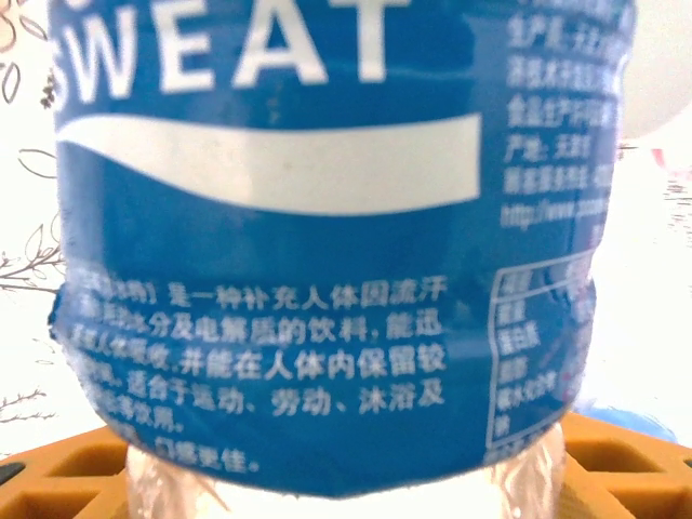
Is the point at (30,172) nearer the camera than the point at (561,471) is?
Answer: No.
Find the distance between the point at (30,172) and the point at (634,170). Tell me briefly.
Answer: Around 16.5 cm.
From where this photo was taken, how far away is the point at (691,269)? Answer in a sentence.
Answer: Its depth is about 15.0 cm.
